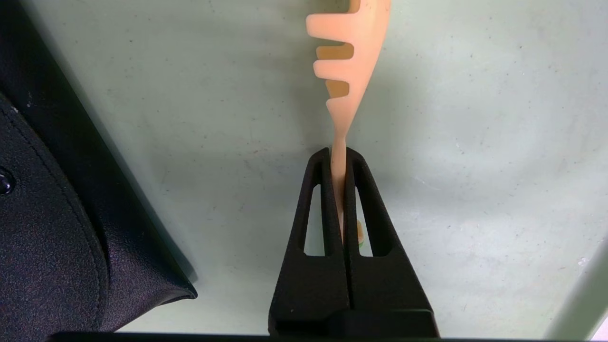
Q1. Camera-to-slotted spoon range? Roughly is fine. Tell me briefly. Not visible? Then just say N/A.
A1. Close to 0.09 m.

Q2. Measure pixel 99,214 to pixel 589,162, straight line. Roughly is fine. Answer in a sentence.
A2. That's roughly 0.19 m.

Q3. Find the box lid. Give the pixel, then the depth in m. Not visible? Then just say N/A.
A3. N/A

